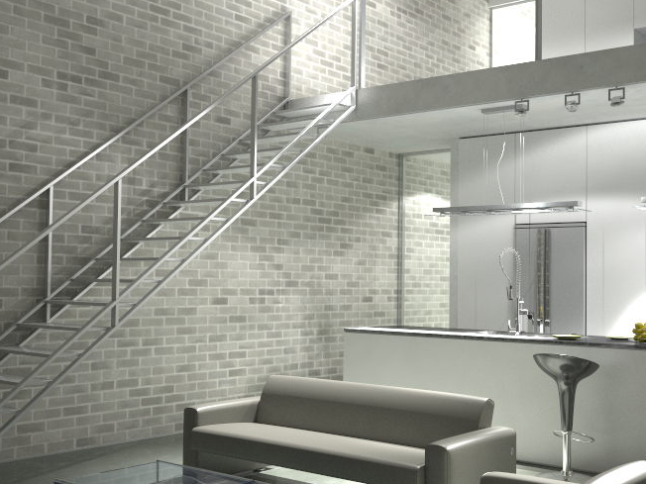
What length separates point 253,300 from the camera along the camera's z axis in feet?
28.8

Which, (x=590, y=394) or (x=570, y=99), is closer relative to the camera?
(x=590, y=394)

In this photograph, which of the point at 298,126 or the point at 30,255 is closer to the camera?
the point at 30,255

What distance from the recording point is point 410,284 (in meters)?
10.7

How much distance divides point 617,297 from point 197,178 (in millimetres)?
4150

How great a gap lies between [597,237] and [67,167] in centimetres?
502

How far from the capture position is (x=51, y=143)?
6.95m

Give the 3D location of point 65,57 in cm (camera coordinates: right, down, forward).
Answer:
(-209, -150, 708)

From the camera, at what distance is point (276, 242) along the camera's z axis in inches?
357

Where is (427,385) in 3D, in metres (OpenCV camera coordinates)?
(0.89, 1.23, 7.54)

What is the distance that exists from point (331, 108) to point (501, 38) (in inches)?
208

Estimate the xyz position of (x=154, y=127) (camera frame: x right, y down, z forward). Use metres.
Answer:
(-1.51, -1.02, 7.80)

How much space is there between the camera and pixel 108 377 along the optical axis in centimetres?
736

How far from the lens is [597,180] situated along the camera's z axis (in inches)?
340

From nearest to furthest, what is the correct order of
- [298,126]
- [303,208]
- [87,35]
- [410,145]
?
1. [87,35]
2. [298,126]
3. [303,208]
4. [410,145]

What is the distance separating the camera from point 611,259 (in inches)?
336

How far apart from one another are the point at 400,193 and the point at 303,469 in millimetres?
6011

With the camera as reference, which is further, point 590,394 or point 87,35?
point 87,35

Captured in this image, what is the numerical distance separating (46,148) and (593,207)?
516 cm

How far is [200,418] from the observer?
5968 millimetres

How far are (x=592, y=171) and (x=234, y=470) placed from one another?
4703mm

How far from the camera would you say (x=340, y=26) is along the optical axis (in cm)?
998

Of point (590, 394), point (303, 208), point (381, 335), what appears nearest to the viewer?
point (590, 394)
